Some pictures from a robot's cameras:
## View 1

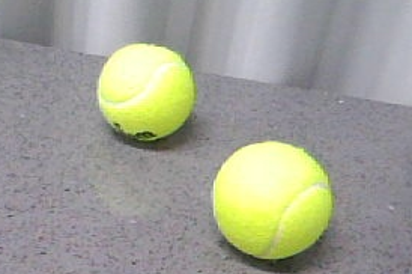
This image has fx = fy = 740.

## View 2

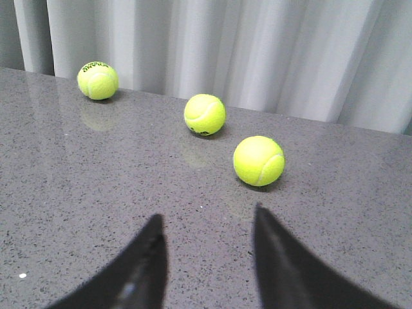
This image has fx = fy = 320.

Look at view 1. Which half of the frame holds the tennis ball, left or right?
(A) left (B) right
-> (B) right
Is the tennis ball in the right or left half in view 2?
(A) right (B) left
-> (B) left
